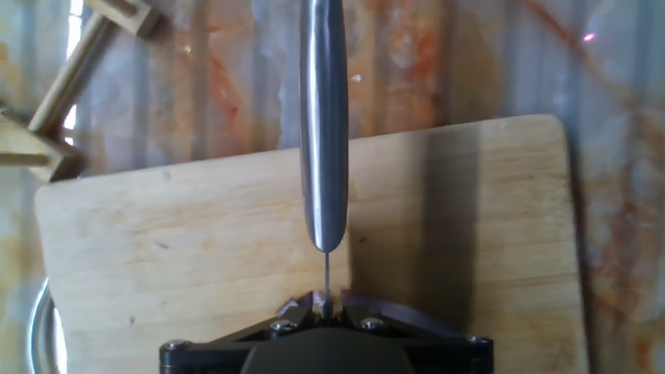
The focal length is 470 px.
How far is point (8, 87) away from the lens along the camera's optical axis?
31.8cm

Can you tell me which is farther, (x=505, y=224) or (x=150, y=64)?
(x=150, y=64)

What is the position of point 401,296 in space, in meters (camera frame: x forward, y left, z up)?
(0.290, -0.041, -0.070)

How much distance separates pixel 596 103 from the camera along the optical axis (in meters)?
0.292

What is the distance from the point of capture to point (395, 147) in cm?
28.4

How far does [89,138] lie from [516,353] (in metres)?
0.307

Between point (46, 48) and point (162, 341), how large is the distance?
0.685ft

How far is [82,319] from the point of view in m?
0.304

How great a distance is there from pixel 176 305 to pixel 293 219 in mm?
94

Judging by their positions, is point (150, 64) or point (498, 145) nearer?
point (498, 145)

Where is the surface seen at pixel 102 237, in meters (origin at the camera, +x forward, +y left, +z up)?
(0.300, 0.148, -0.035)

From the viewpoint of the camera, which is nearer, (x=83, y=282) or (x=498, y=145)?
(x=498, y=145)

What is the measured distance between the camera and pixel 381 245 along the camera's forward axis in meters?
0.288

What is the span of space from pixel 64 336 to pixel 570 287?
31.9 cm

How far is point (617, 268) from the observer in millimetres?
296

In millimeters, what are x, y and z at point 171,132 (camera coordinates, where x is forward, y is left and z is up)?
(313, 109, 33)

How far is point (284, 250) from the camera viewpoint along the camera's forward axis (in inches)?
11.51

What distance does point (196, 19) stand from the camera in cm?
30.8

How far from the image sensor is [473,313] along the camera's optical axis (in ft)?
0.942

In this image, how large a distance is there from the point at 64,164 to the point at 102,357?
0.128 m

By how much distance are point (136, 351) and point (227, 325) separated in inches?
2.45
